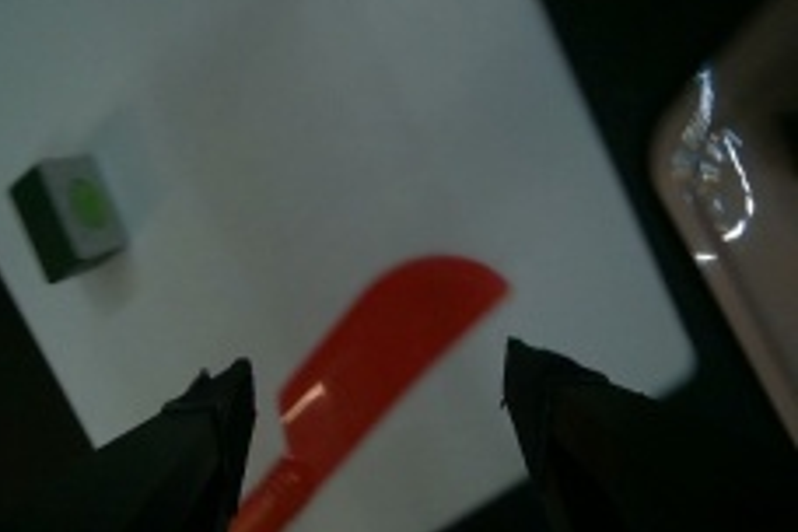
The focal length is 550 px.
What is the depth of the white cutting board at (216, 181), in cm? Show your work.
Actual size ≈ 27.5 cm
Edges: (11, 292), (538, 8)
Apparent size = √((538 − 11)² + (292 − 8)²) = 599 px
Distance = focal length × actual size / apparent size = 550 × 27.5 / 599 = 25.3 cm
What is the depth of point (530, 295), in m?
0.235
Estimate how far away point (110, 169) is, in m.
0.262
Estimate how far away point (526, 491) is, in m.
0.252
